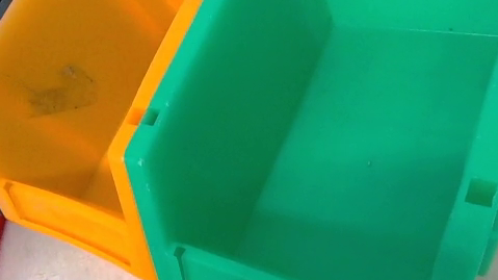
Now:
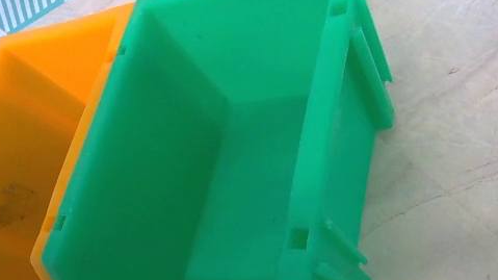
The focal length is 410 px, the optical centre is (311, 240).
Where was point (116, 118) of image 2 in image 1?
[230, 6]
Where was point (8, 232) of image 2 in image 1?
[60, 120]
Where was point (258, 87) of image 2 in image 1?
[375, 12]
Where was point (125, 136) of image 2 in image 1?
[234, 31]
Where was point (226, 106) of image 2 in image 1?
[329, 27]
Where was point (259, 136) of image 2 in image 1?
[363, 69]
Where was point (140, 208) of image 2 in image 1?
[231, 121]
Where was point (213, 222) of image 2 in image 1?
[295, 155]
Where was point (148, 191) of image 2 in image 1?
[242, 103]
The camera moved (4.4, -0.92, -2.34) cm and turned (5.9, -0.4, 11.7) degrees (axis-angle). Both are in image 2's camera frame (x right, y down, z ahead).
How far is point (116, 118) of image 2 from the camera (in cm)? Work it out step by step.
In image 1: (230, 6)
Lens distortion: small
Corrected for the turn = (230, 6) rotated by (-5.9, 0.4, -11.7) degrees = (198, 79)
Shift in x = 198 − 116 = 82 px
Pixels from centre = 198 − 311 = -113 px
Depth = (focal length × move right − pixels from centre × move ahead) / shift = (410 × 4.4 − (-113) × (-2.34)) / 82 = (1804 − 264.42) / 82 = 1539.58 / 82 = 18.8 cm
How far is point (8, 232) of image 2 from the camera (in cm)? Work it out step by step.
In image 1: (60, 120)
Lens distortion: small
Corrected for the turn = (60, 120) rotated by (-5.9, 0.4, -11.7) degrees = (54, 216)
Shift in x = 54 − 8 = 46 px
Pixels from centre = 54 − 311 = -257 px
Depth = (focal length × move right − pixels from centre × move ahead) / shift = (410 × 4.4 − (-257) × (-2.34)) / 46 = (1804 − 601.38) / 46 = 1202.62 / 46 = 26.1 cm
